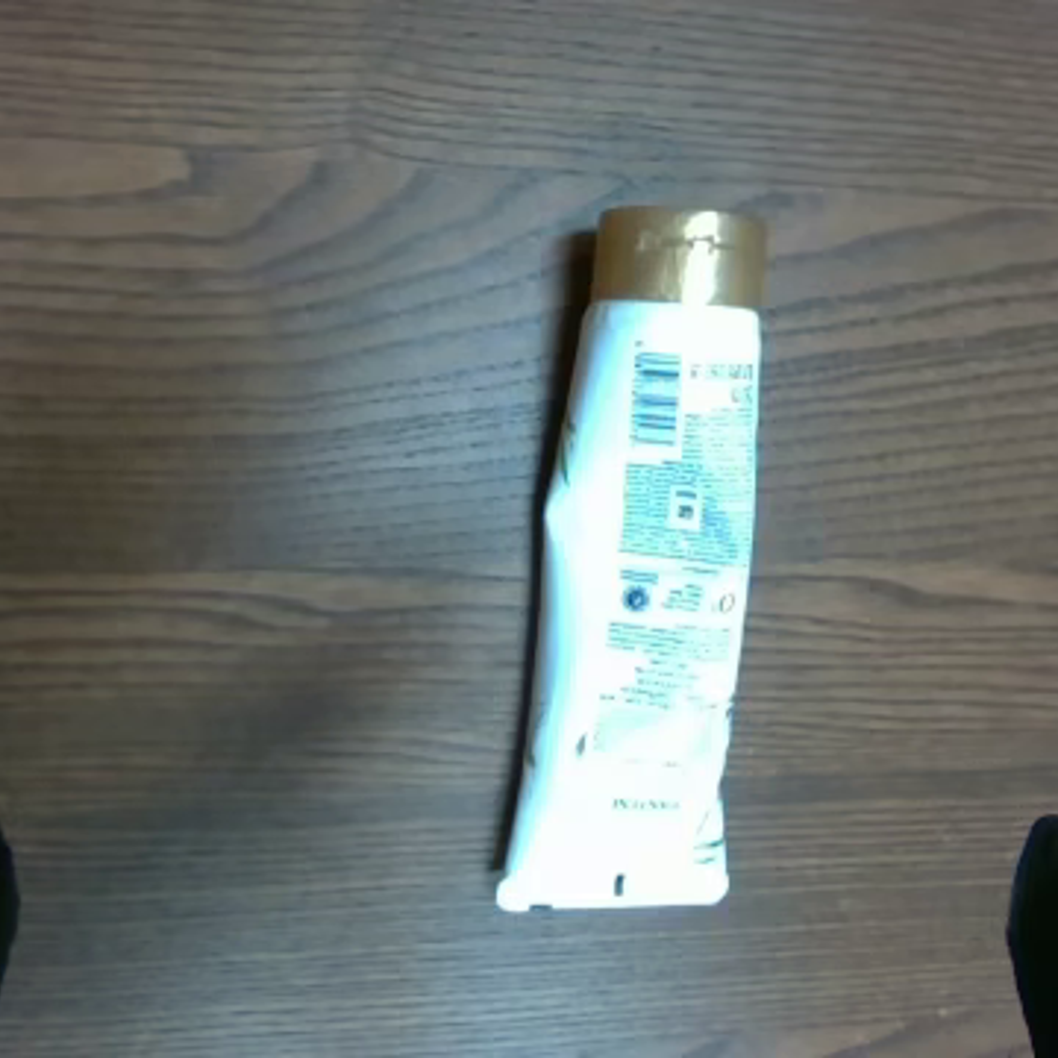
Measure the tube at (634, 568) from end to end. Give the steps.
Actual size ~ 20.4 cm
Opposite edges: (611, 905), (660, 210)
Size in pixels = sqrt((660 - 611)**2 + (905 - 210)**2) = 697 px
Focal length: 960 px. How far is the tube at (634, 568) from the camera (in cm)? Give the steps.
Distance from the camera = focal length * actual size / size in pixels = 960 * 20.4 / 697 = 28.1 cm
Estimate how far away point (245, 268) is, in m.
0.28
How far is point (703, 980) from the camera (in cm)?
31.8
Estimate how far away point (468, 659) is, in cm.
29.6
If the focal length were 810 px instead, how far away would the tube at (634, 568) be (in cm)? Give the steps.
Distance from the camera = focal length * actual size / size in pixels = 810 * 20.4 / 697 = 23.7 cm
